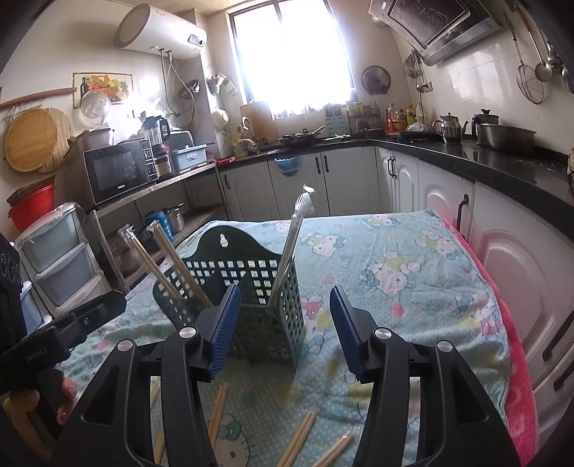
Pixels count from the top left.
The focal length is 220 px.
The surface at (438, 101) and the basket at (270, 332) sit about 180 cm from each other.
The surface at (365, 193) and the surface at (321, 199) sit about 34 cm from each other.
The surface at (301, 175) and the surface at (259, 341) sit about 152 cm from each other.
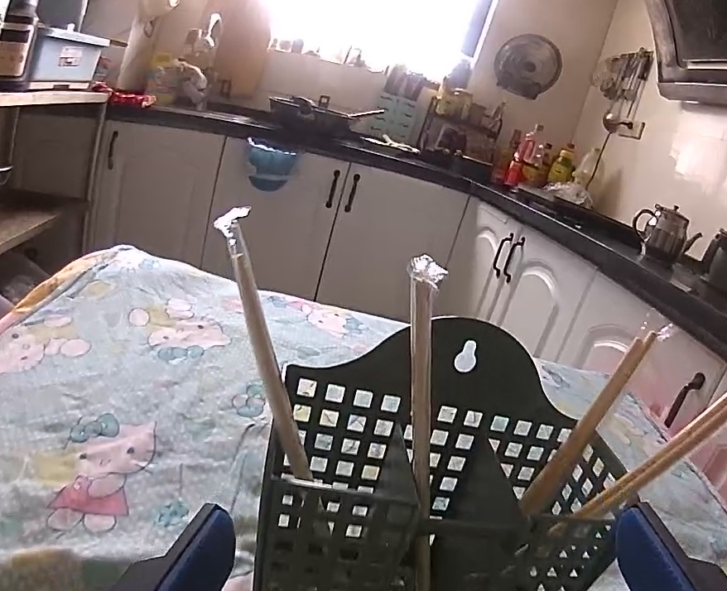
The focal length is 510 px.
The surface at (469, 124) and the dark green plastic utensil basket at (424, 537) sit about 206 cm from each other.
The surface at (453, 401) and the surface at (589, 6) sit about 244 cm from each other.
The surface at (497, 94) and the surface at (437, 358) sit about 212 cm from each other.
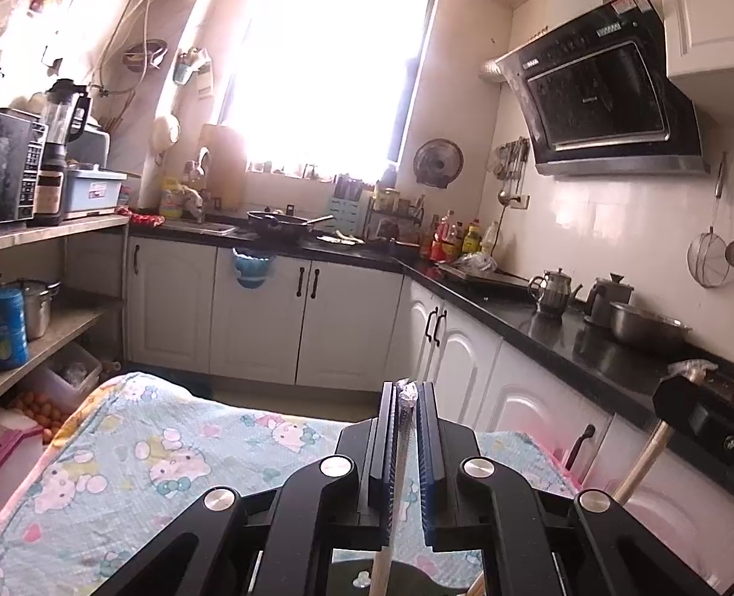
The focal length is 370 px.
The surface at (132, 165) and the surface at (333, 93) sit about 123 cm from each other.
The surface at (332, 387) and the surface at (216, 55) sit about 198 cm from each other.
The surface at (498, 474) and the surface at (361, 203) sit about 209 cm from each other.
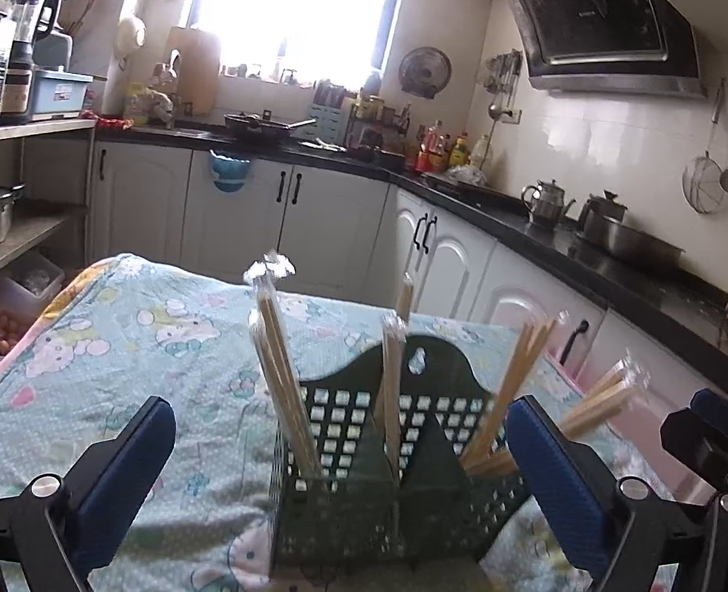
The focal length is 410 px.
The cartoon-print cloth at (127, 346) and the surface at (347, 569) sit about 34 cm from each other.
The surface at (181, 435) and the surface at (103, 238) sit about 150 cm from each other.
The surface at (114, 269) and the surface at (556, 369) sit about 74 cm from each other.
